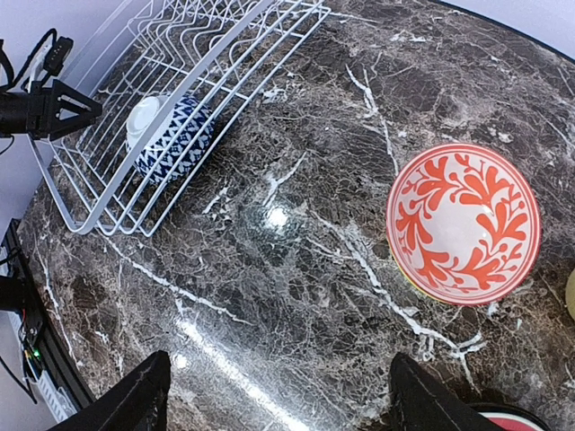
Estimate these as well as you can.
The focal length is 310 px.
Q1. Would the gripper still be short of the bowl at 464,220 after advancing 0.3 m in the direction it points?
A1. No.

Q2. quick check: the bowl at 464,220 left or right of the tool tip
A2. Looks like right.

